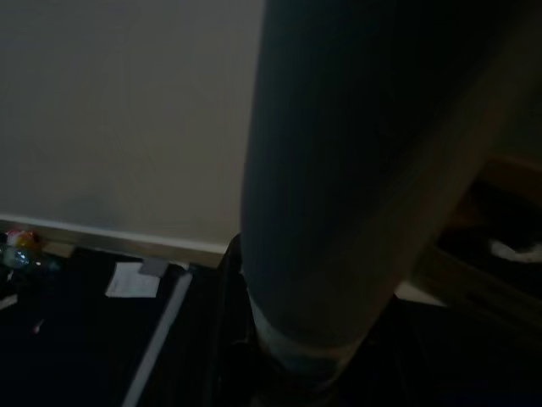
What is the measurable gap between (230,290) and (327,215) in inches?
1.11

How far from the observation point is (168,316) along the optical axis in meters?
0.78

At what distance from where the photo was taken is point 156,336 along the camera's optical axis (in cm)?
75.6

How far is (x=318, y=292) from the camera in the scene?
0.204 ft

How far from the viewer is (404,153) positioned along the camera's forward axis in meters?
0.05

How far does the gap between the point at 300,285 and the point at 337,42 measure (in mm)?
40

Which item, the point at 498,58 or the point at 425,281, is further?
the point at 425,281

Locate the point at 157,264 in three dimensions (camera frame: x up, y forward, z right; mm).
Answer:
(-160, 867, -300)

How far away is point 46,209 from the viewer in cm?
84.0

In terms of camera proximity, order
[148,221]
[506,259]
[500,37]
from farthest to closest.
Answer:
[148,221] > [506,259] > [500,37]

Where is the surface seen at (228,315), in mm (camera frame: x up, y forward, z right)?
(-22, 66, -9)

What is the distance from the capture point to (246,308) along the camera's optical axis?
0.07 meters

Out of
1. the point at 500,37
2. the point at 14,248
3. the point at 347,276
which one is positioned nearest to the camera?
the point at 500,37

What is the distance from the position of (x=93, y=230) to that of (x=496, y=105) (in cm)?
95.3

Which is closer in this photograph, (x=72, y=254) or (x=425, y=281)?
(x=425, y=281)

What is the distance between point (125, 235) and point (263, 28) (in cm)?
87.0

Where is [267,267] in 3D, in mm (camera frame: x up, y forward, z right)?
(-12, 64, -1)

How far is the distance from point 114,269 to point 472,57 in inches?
38.21

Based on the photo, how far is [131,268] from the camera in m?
0.88

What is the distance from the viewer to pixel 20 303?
0.85 metres

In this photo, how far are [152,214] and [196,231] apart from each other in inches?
3.92

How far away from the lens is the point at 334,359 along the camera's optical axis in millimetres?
66

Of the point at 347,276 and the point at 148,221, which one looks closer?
the point at 347,276
